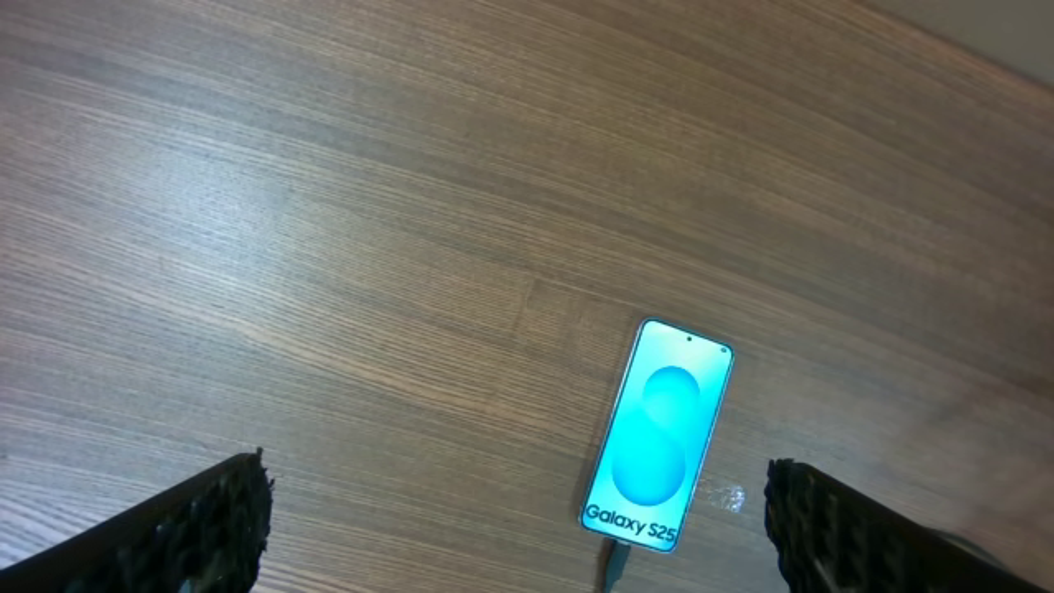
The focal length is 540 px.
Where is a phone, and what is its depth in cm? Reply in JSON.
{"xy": [679, 368], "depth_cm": 36.2}
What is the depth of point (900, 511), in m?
0.391
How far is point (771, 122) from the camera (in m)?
0.392
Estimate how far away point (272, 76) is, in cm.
34.3
